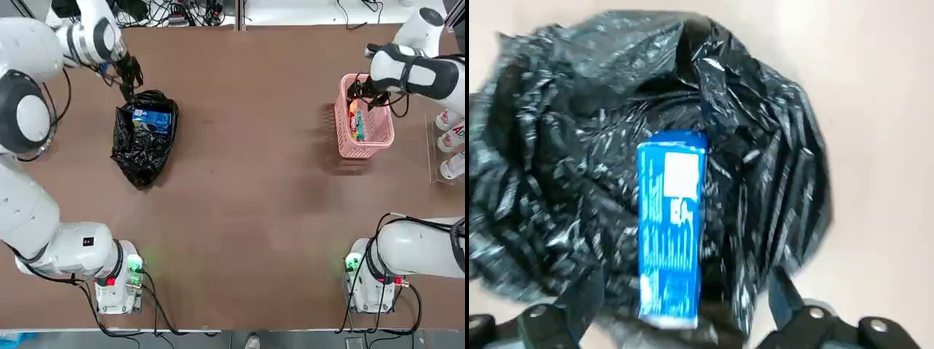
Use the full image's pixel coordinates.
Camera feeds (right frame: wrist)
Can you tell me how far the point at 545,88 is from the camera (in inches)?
11.20

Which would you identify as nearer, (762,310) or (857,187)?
(857,187)

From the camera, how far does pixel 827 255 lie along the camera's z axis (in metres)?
0.297

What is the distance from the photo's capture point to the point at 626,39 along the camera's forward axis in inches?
8.94

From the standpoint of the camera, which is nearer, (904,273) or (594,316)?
(594,316)

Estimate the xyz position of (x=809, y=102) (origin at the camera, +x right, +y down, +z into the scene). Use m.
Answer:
(0.098, -0.070, 0.259)

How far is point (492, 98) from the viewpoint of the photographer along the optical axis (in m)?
0.259

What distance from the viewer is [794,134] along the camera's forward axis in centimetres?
23.5

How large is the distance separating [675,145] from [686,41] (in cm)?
7.7

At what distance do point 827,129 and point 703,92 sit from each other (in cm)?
12.4

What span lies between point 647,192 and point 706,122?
80 mm

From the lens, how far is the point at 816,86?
0.255 metres

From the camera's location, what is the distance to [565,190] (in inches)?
12.52

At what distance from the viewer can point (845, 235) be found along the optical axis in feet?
0.944

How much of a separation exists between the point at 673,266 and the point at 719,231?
6.1 centimetres

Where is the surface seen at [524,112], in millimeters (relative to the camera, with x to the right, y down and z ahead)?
(-186, -69, 290)

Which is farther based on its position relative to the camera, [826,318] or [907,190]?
[907,190]
